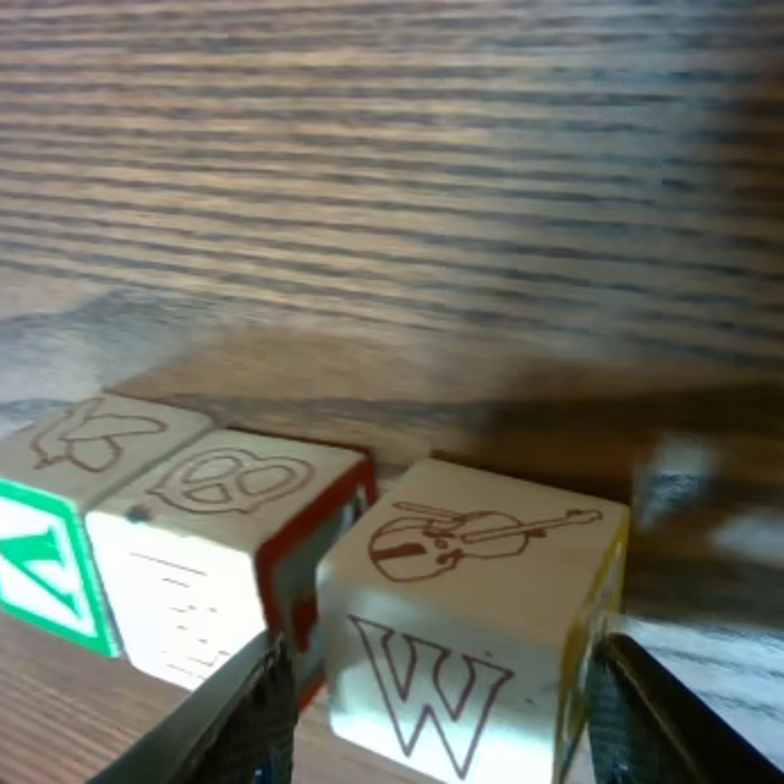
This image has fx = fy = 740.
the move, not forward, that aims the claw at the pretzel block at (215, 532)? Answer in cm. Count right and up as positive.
[-2.9, +1.6]
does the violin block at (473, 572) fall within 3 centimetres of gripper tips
yep
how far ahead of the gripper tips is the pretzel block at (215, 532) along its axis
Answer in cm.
0.8
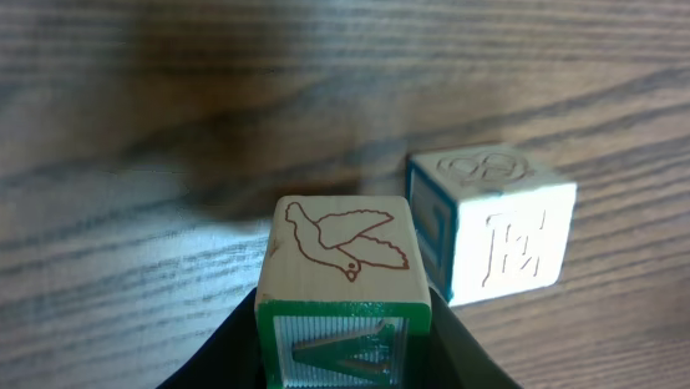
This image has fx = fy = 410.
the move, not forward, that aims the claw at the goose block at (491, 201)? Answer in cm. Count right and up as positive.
[+3.5, +2.6]
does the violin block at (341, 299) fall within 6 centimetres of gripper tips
yep
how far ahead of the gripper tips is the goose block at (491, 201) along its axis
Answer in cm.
0.6
